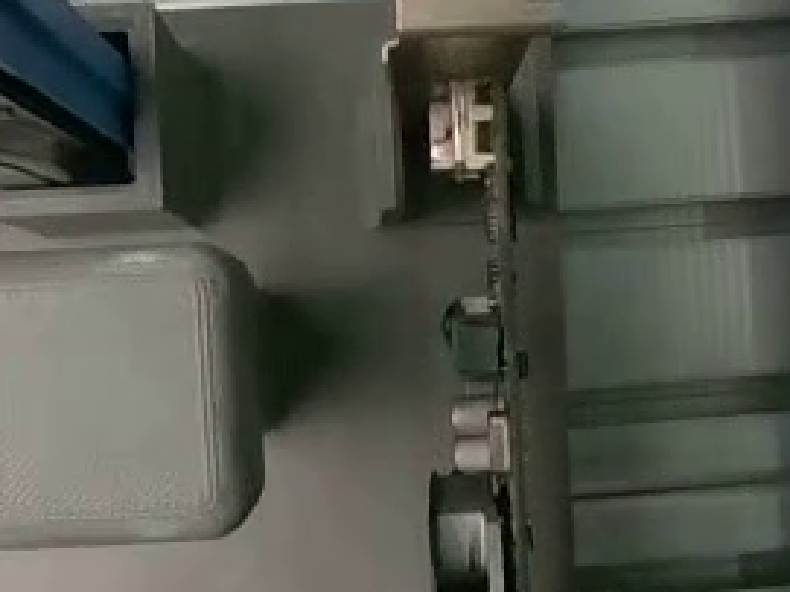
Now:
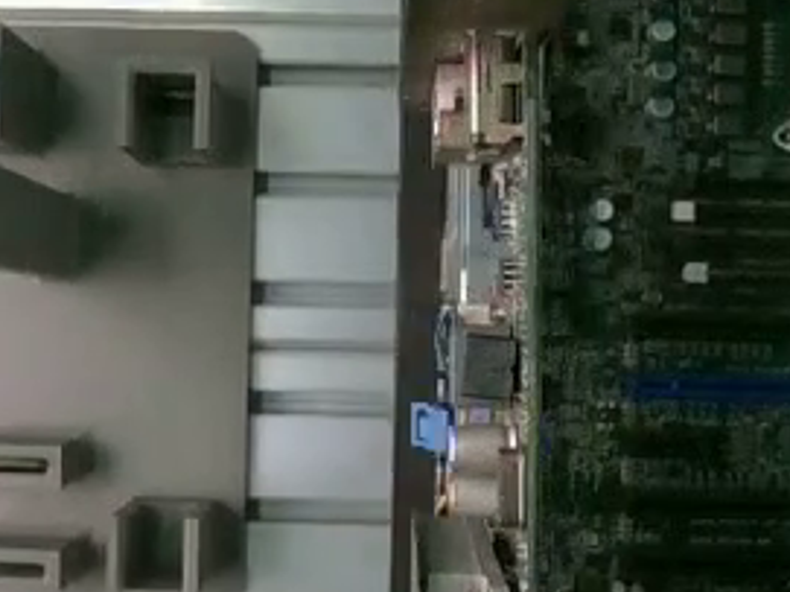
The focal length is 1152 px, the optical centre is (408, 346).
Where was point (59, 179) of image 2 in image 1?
[236, 263]
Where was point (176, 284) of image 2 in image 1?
[445, 420]
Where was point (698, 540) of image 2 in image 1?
out of view
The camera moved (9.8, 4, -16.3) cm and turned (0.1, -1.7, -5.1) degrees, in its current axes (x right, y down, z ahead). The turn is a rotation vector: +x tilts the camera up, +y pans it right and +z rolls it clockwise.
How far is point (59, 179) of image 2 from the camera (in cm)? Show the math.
Same point in image 1: (236, 263)
Lens distortion: small
Corrected for the turn = (236, 263) rotated by (-0.1, 1.7, 5.1) degrees = (279, 252)
Parallax in x = 279 − 59 = 220 px
Pixels from centre = 279 − 408 = -129 px
Depth = (focal length × move right − pixels from centre × move ahead) ÷ parallax = (1152 × 9.8 − (-129) × (-16.3)) ÷ 220 = (11289.6 − 2102.7) ÷ 220 = 9186.9 ÷ 220 = 41.8 cm
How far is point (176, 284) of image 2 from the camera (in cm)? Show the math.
Same point in image 1: (445, 420)
Lens distortion: small
Corrected for the turn = (445, 420) rotated by (-0.1, 1.7, 5.1) degrees = (472, 427)
Parallax in x = 472 − 176 = 296 px
Pixels from centre = 472 − 408 = 64 px
Depth = (focal length × move right − pixels from centre × move ahead) ÷ parallax = (1152 × 9.8 − 64 × (-16.3)) ÷ 296 = (11289.6 − (-1043.2)) ÷ 296 = 12332.8 ÷ 296 = 41.7 cm
